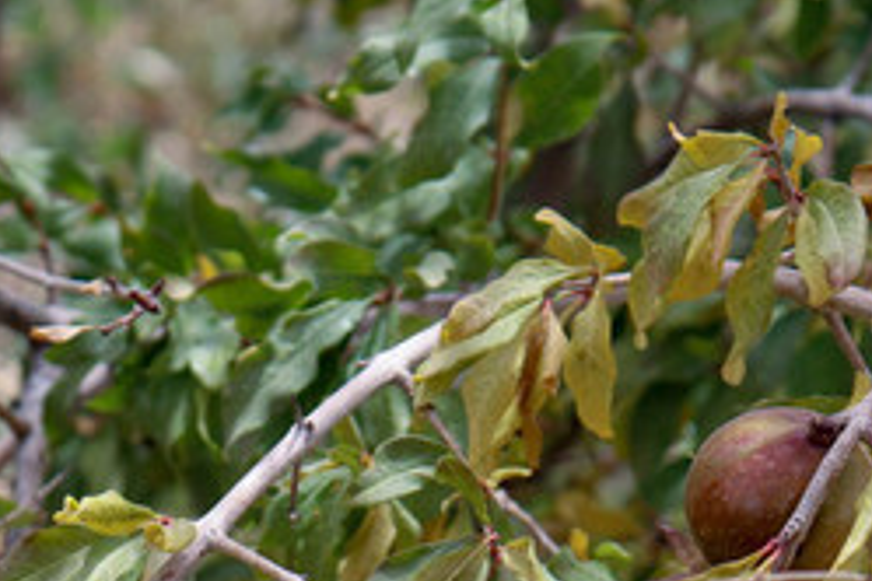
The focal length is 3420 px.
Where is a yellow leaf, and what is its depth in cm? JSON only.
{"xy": [593, 369], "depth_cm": 95.4}
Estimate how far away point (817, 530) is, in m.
0.93
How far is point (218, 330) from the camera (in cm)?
113.8
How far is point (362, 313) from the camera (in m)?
1.11
